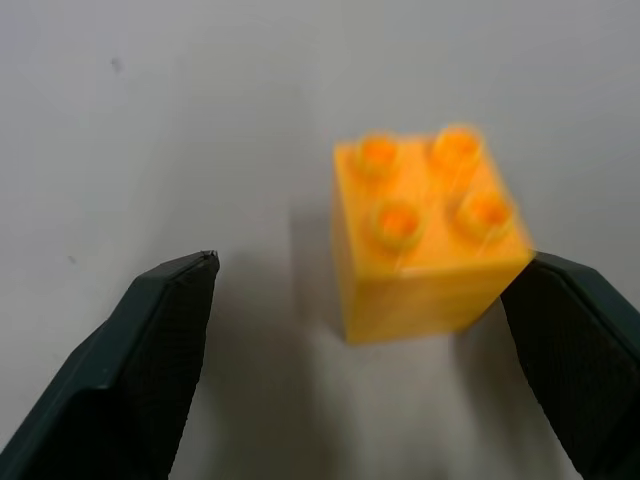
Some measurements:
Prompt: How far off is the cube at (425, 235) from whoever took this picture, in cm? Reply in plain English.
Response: The camera is 7.1 centimetres from the cube at (425, 235).

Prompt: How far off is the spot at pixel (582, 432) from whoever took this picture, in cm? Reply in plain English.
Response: The camera is 6.7 centimetres from the spot at pixel (582, 432).

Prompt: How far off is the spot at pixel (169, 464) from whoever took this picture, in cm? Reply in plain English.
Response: The camera is 6.9 centimetres from the spot at pixel (169, 464).

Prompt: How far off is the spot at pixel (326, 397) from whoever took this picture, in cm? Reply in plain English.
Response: The camera is 8.9 centimetres from the spot at pixel (326, 397).

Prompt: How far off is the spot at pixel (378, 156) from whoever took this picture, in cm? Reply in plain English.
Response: The camera is 7.8 centimetres from the spot at pixel (378, 156).

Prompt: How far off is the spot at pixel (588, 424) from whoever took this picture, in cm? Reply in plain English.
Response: The camera is 6.6 centimetres from the spot at pixel (588, 424).

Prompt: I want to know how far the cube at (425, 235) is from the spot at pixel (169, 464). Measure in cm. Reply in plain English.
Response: It's about 6.1 centimetres.

